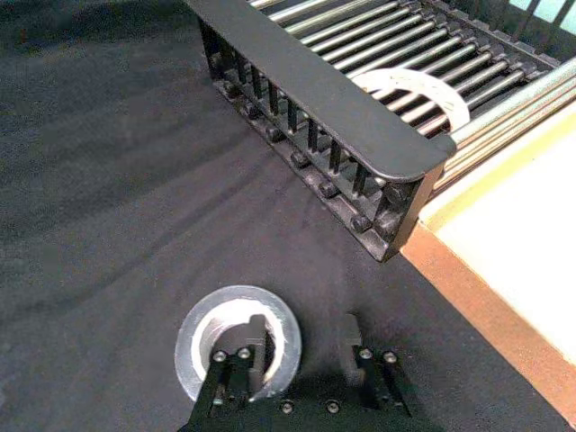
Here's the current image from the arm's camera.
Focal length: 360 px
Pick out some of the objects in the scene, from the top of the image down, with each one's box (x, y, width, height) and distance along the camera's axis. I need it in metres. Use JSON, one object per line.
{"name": "black dish rack", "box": [187, 0, 377, 261], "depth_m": 0.138}
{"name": "white ring", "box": [352, 68, 118, 62], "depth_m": 0.260}
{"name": "white ring", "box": [175, 285, 127, 117], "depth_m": 0.182}

